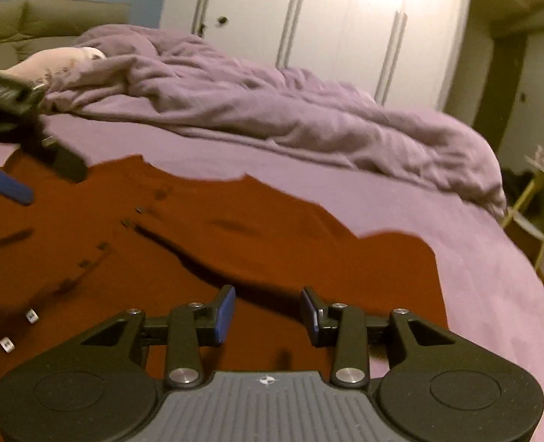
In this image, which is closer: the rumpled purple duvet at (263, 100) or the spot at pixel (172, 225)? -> the spot at pixel (172, 225)
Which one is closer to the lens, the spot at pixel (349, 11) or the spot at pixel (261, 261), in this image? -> the spot at pixel (261, 261)
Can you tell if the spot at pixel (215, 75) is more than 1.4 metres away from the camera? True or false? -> false
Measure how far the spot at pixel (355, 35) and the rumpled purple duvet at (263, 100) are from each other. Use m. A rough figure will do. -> 1.70 metres
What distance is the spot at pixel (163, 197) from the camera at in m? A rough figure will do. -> 0.32 metres
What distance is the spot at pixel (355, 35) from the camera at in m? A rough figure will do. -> 1.72 metres
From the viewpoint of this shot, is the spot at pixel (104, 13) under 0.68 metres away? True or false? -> false
